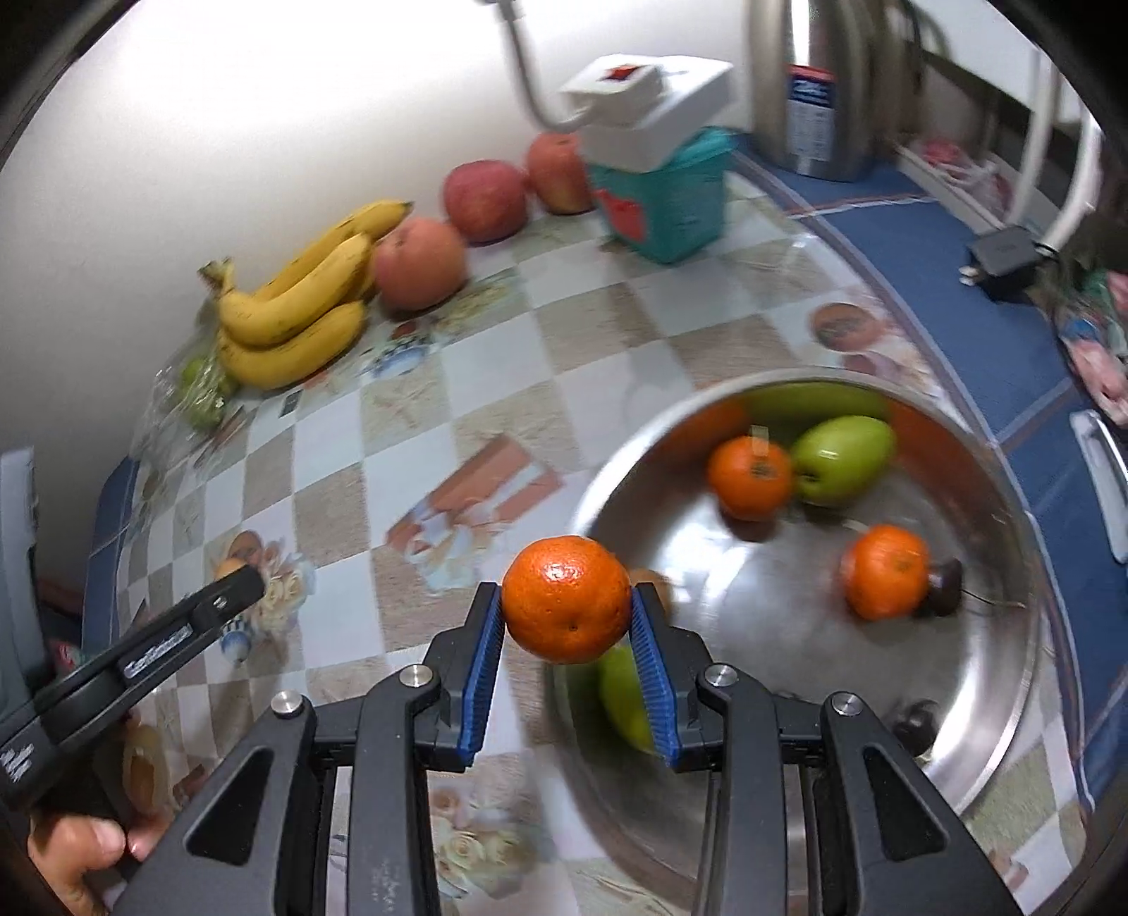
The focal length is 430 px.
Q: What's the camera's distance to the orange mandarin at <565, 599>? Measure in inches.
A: 4.2 in
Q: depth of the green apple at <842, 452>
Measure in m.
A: 0.155 m
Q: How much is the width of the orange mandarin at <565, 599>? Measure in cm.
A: 3.5 cm
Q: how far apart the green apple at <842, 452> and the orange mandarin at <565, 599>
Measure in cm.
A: 13.4 cm
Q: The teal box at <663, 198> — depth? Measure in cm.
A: 21.0 cm
